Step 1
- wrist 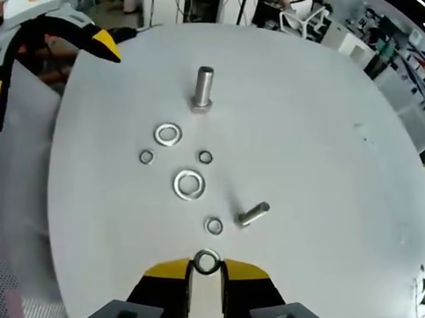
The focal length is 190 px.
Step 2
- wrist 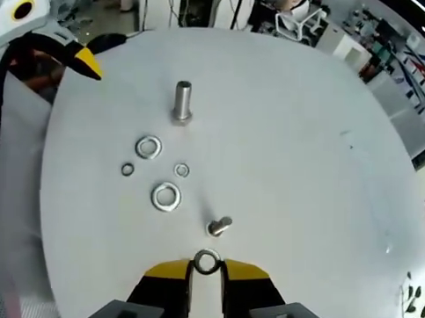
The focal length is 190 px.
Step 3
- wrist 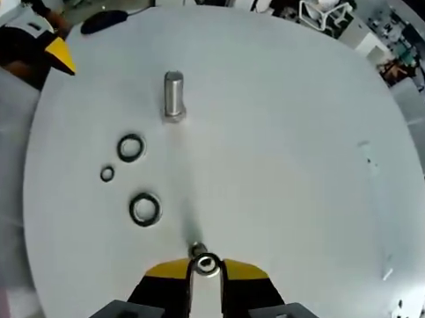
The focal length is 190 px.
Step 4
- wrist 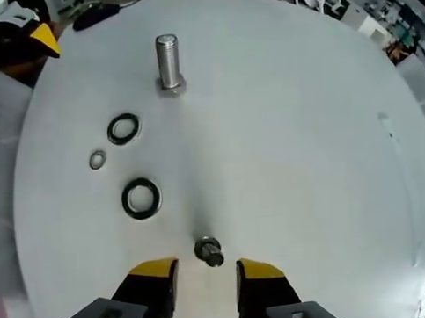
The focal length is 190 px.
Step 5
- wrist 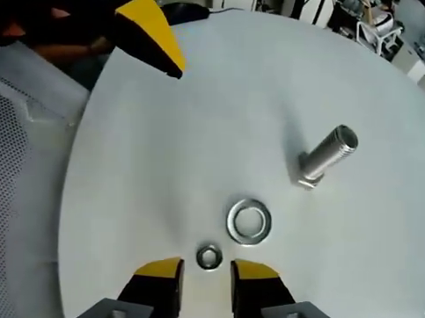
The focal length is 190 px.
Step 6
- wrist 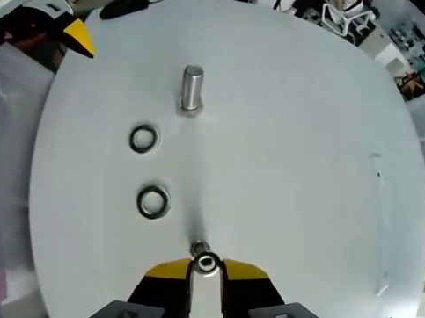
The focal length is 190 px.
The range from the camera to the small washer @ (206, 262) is 115 millimetres.
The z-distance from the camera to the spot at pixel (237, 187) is 200 millimetres.
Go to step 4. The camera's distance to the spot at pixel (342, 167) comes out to 176 millimetres.
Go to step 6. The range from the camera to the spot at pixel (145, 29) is 266 millimetres.
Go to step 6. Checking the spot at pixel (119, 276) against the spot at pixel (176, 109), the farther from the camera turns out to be the spot at pixel (176, 109).
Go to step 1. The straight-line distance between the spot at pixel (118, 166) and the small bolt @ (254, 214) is 156 millimetres.
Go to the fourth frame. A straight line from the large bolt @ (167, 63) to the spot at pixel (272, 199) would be 151 millimetres long.
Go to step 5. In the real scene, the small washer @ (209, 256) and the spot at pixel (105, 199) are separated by 97 millimetres, point to point.
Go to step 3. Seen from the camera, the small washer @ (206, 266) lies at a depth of 111 millimetres.
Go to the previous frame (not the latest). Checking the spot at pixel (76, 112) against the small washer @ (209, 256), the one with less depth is the small washer @ (209, 256).
